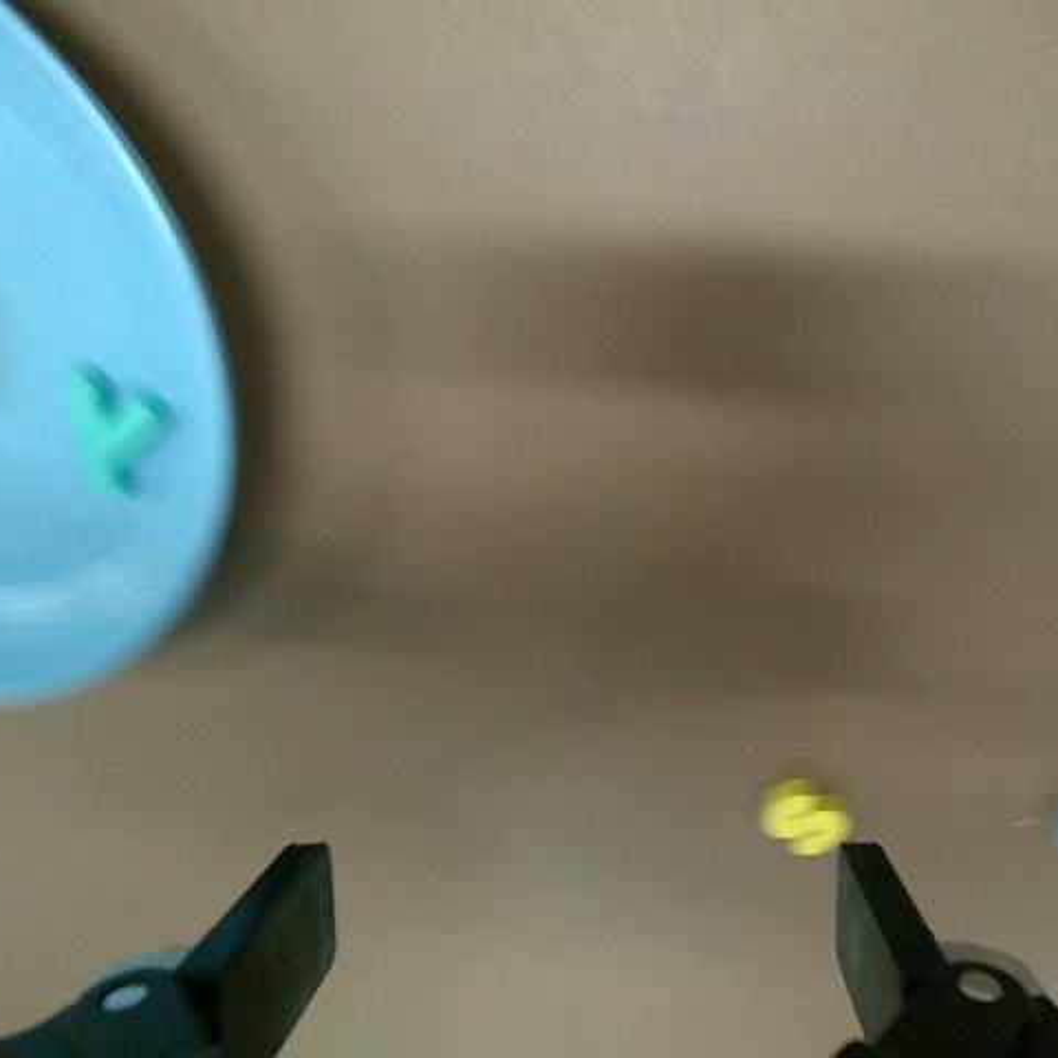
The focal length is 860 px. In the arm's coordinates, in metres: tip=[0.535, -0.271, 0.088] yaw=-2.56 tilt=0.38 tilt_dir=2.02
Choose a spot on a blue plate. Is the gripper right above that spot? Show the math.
Blue plate: at (58, 578)
Where the gripper would land: (621, 607)
Gap right in the picture ~ -0.161 m
Gap up in the picture ~ 0.014 m
Picture right, in the arm's axes = (cos(yaw), sin(yaw)) = (cos(-2.56), sin(-2.56)) = (-0.836, -0.549)
Picture up, in the arm's axes = (-sin(yaw), cos(yaw)) = (0.549, -0.836)
Move = gap right * picture right + gap up * picture up = -0.161 * (-0.836, -0.549) + 0.014 * (0.549, -0.836) = (0.142, 0.077) m
Goal = tip + move = (0.535, -0.271) + (0.142, 0.077) = (0.677, -0.194) m
Length of the move = sqrt(0.142**2 + 0.077**2) = 0.162 m
Lined up (within 0.02 m)? 0.162 >= 0.02, so no
